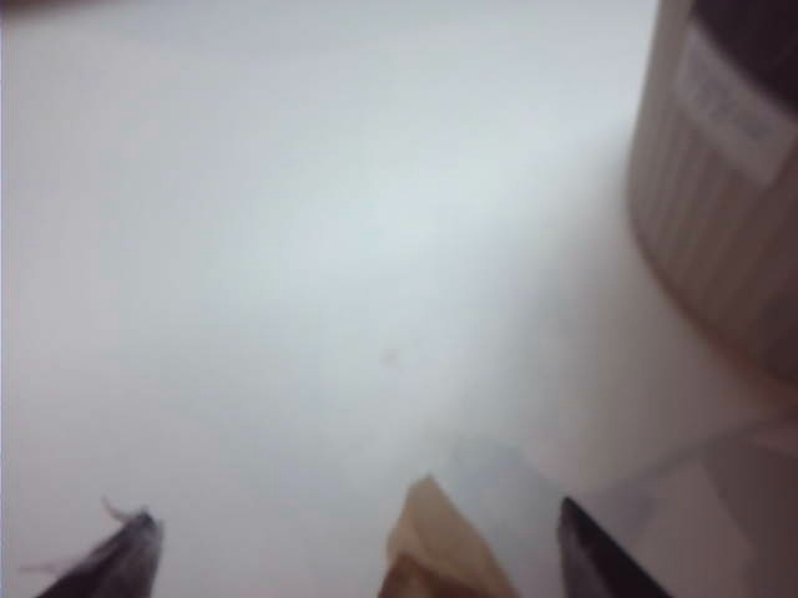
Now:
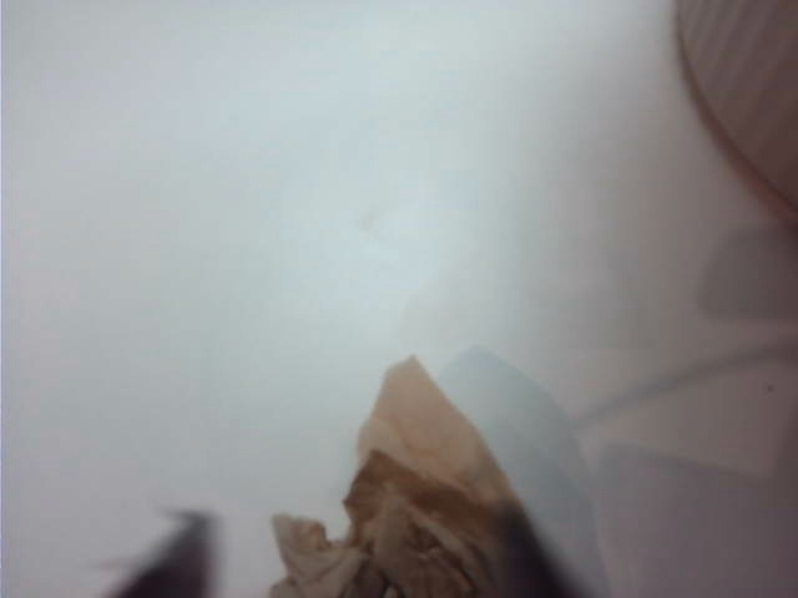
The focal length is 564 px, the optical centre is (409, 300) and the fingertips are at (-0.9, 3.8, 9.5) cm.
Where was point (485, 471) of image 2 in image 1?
[489, 571]
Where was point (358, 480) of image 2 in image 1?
[389, 578]
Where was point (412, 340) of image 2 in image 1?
[427, 458]
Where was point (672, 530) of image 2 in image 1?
out of view
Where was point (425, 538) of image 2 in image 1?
out of view
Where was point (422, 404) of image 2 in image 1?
[437, 514]
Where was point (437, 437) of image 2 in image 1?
[450, 542]
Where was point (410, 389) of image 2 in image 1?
[428, 501]
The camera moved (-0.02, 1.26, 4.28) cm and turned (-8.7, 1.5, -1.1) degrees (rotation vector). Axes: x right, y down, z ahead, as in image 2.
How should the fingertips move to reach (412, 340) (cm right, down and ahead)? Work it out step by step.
Match in image 1: (427, 458)
Lens distortion: small
Corrected for the turn = (427, 458) rotated by (8.7, -1.5, 1.1) degrees = (410, 369)
Shift in y = 369 - 340 = 29 px
Pixels from centre = 369 - 300 = 69 px
Depth = (focal length · move down - pixels from centre · move ahead) / shift = (564 · 1.26 - 69 · 4.28) / 29 = (710.64 - 295.32) / 29 = 415.32 / 29 = 14.3 cm
Right of the camera = (x - centre x) · depth / focal length = (412 - 409) · 14.3 / 564 = 0.1 cm
Down from the camera = (y - centre y) · depth / focal length = (340 - 300) · 14.3 / 564 = 1.0 cm
Offset = (right, down, depth) - fingertips = (0.1, 1.0, 14.3) - (-0.9, 3.8, 9.5) = (1.0, -2.8, 4.8) cm
Would the fingertips close on that exact spot? no
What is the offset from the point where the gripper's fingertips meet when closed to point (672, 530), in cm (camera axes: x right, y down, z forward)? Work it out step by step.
Match in image 1: out of view, so can't triangulate
Estimated depth ≈ 13.2 cm
Right of the camera = (x - centre x) · depth / focal length = (672 - 409) · 13.2 / 564 = 6.2 cm
Down from the camera = (y - centre y) · depth / focal length = (530 - 300) · 13.2 / 564 = 5.4 cm
Offset = (right, down, depth) - fingertips = (6.2, 5.4, 13.2) - (-0.9, 3.8, 9.5) = (7.1, 1.6, 3.7) cm
Would the fingertips close on that exact spot? no
